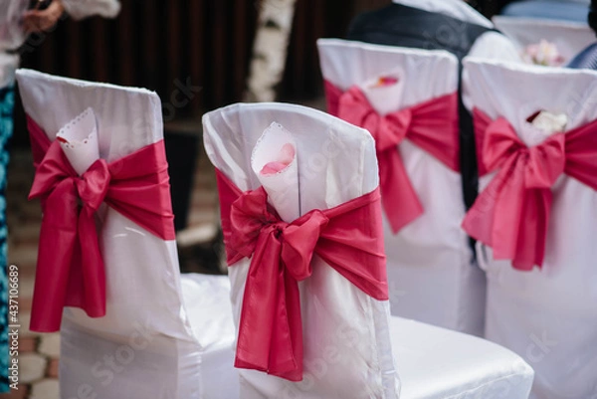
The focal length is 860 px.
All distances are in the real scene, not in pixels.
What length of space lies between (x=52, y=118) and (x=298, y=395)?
0.84 m

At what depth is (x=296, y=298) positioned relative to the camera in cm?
153

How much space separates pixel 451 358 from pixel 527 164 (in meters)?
0.55

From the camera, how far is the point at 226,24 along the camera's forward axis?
6586mm

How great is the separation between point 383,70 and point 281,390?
3.60ft

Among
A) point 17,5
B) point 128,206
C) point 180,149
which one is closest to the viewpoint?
point 128,206

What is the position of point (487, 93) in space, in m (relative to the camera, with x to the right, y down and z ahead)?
(0.47, -0.27, 2.16)

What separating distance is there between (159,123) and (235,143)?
0.24 metres

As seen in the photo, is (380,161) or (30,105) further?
(380,161)

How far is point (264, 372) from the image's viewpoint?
64.1 inches

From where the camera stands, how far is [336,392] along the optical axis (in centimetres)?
152

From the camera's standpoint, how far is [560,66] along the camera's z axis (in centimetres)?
291

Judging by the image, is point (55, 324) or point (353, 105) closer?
point (55, 324)

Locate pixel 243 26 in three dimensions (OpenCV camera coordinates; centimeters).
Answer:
(-43, -133, 661)

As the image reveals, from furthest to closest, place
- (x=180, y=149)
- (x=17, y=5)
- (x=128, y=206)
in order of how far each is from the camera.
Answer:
(x=180, y=149), (x=17, y=5), (x=128, y=206)

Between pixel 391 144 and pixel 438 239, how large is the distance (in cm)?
31

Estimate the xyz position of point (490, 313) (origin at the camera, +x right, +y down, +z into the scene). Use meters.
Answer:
(0.53, 0.31, 2.36)

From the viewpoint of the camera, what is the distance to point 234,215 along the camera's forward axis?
1534 millimetres

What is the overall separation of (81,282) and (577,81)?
1.20m

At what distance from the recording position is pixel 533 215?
2096 mm

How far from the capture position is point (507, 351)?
5.97 feet

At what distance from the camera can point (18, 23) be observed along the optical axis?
7.28ft

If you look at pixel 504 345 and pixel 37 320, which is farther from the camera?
pixel 504 345
